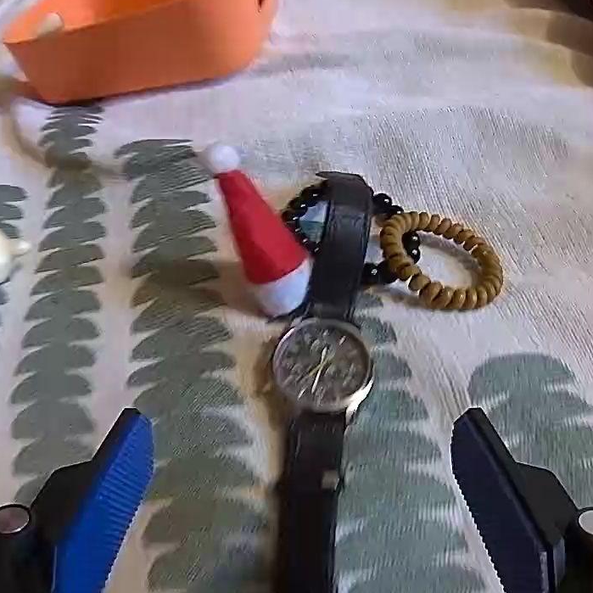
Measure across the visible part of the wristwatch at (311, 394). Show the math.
True size: about 3.0 cm
Edges: (281, 394), (367, 394)
Size in the image = 367 - 281 = 86 px
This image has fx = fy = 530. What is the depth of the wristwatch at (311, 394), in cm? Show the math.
Distance = focal length * true size / size in the image = 530 * 3.0 / 86 = 18.5 cm
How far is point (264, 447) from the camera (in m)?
0.17
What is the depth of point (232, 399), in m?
0.19
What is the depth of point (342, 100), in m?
0.30
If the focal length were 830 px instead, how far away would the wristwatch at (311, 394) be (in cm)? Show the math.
Distance = focal length * true size / size in the image = 830 * 3.0 / 86 = 29.0 cm
